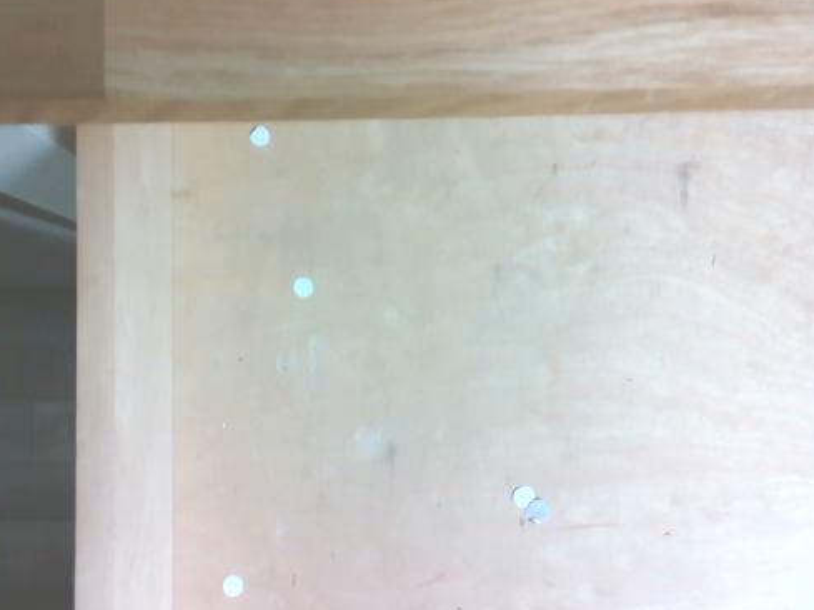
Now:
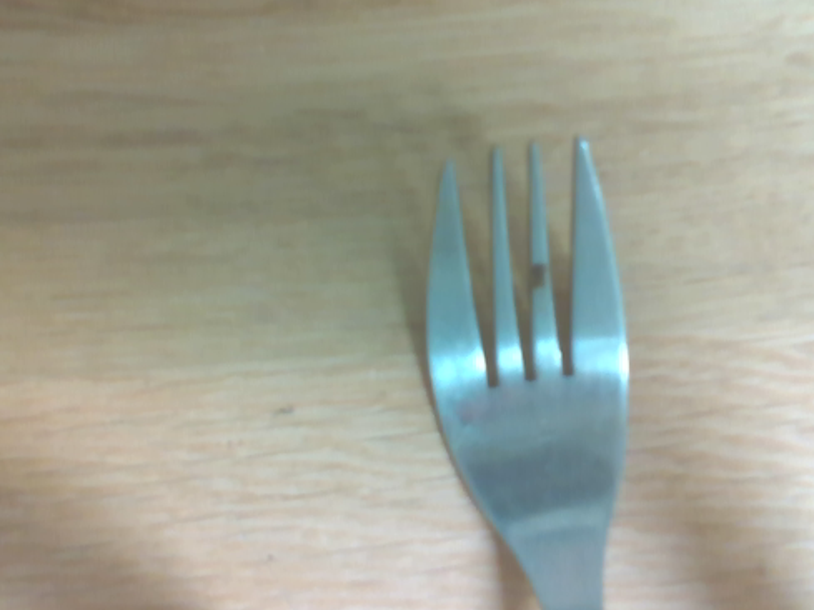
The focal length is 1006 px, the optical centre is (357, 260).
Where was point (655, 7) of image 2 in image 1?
out of view
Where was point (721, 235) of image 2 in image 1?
out of view
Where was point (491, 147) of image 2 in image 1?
out of view
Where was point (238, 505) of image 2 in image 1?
out of view
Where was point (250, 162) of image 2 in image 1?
out of view
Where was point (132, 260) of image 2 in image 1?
out of view
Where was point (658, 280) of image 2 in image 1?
out of view
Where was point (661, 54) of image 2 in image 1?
out of view
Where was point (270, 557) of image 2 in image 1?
out of view
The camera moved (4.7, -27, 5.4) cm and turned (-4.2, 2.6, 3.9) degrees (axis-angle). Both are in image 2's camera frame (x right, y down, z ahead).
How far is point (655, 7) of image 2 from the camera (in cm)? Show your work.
In image 1: out of view, so can't triangulate
Depth ≈ 14.7 cm
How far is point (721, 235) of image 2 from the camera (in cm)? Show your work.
In image 1: out of view, so can't triangulate
Depth ≈ 14.8 cm
